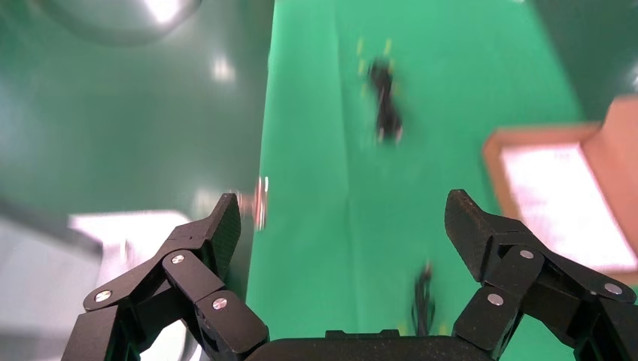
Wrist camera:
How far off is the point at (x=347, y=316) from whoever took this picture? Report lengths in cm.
43.5 cm
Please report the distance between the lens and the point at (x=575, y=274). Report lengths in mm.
93 mm
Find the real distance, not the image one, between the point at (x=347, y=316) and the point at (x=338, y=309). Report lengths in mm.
14 mm
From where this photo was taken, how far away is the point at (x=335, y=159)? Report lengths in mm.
542 mm
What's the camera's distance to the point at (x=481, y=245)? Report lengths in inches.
4.6 in
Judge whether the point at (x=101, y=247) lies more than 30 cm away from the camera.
yes
